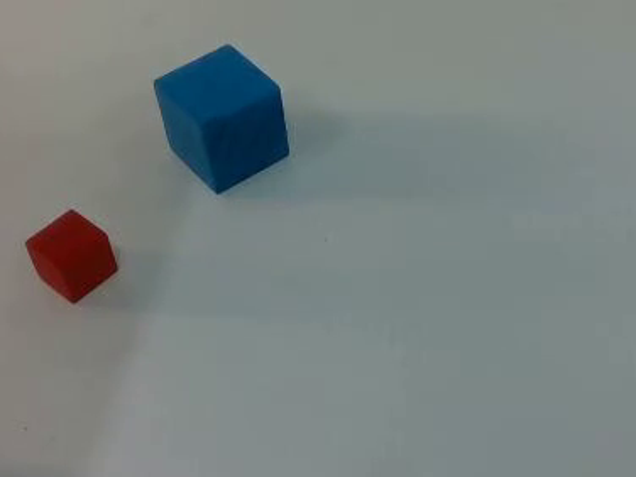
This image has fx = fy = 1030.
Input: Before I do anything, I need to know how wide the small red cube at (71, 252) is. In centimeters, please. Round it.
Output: About 4 centimeters, judging by the image.
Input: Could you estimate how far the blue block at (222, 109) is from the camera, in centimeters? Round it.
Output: The blue block at (222, 109) sits about 53 centimeters away.
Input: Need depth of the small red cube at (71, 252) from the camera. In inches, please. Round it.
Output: It's 20 inches away.
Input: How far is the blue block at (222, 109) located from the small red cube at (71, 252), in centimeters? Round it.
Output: Close to 11 centimeters.
